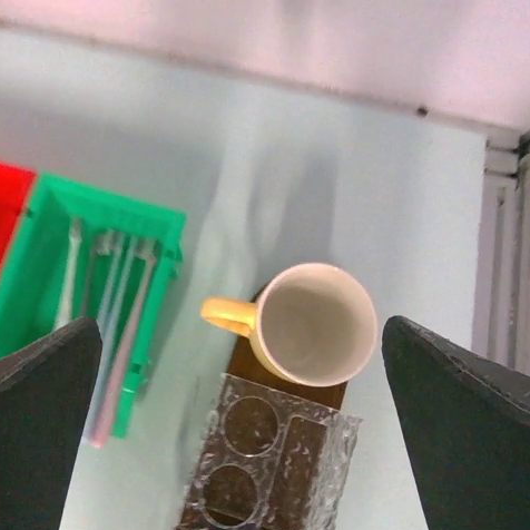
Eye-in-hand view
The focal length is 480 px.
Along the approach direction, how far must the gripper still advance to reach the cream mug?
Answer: 5.3 inches
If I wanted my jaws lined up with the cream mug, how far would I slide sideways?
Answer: right 2.2 inches
